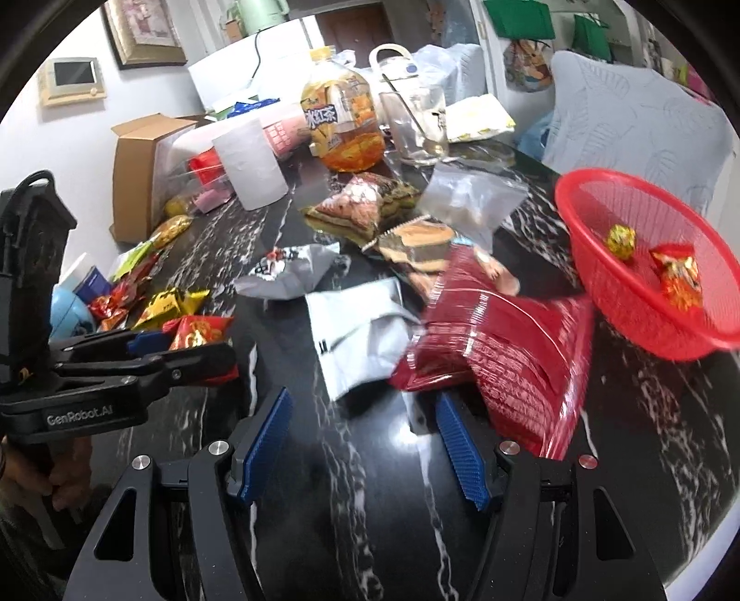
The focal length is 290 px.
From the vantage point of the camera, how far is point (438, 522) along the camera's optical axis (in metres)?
0.10

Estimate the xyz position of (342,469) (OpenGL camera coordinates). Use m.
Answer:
(-0.010, -0.075, -0.125)

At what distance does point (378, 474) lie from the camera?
120 millimetres

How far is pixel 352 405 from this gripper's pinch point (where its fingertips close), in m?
0.02

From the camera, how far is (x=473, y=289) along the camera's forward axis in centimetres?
12.2

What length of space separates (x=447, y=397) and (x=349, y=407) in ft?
0.20

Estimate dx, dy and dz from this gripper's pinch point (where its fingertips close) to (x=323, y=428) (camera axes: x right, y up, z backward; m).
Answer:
(-0.022, -0.023, -0.013)

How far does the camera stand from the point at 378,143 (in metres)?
0.35

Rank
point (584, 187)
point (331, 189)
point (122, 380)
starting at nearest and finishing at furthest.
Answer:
1. point (122, 380)
2. point (584, 187)
3. point (331, 189)

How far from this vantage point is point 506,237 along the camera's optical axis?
0.671 feet

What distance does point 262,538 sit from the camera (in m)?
0.10

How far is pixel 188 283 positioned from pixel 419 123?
34.2 cm

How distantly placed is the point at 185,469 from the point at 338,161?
399mm

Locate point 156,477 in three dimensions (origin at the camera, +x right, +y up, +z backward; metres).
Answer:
(-0.061, -0.047, -0.057)

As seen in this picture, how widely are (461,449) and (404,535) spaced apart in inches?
2.16

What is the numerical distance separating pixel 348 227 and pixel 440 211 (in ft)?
0.25

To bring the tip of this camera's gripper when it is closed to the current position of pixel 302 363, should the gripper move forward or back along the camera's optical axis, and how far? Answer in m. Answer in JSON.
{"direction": "forward", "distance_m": 0.045}

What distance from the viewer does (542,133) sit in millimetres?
1030

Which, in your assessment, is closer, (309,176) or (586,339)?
(586,339)

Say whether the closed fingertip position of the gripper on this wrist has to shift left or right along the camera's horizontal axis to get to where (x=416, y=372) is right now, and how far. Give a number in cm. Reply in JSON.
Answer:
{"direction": "right", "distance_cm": 2.1}

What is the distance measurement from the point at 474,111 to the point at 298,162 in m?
0.34

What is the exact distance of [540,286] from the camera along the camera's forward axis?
16.5 cm

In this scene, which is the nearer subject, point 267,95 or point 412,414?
point 412,414

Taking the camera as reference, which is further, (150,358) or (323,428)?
(323,428)

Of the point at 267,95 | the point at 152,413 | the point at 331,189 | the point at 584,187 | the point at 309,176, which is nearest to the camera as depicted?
the point at 584,187

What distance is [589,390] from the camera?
0.11 metres

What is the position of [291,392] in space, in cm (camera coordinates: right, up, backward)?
(-4.3, -4.6, -16.2)
